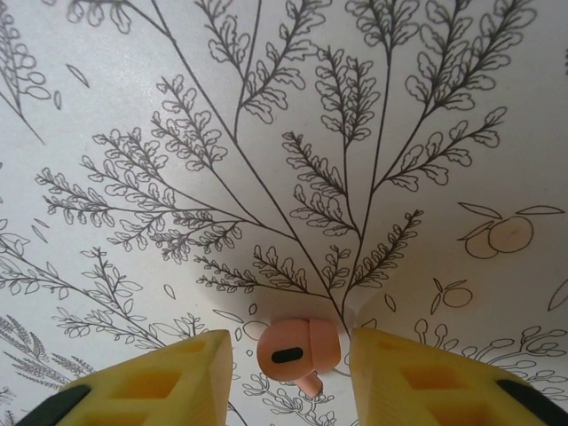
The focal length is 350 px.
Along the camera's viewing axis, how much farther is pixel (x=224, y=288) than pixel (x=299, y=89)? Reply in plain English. The range offset of pixel (x=224, y=288) beyond pixel (x=299, y=89) is 3 centimeters.
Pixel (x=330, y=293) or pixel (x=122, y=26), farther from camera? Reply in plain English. Measured from the camera, the farther of pixel (x=330, y=293) and pixel (x=122, y=26) is pixel (x=330, y=293).
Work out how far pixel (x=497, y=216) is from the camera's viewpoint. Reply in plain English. In camera coordinates, pixel (x=497, y=216) has a depth of 7 centimeters.
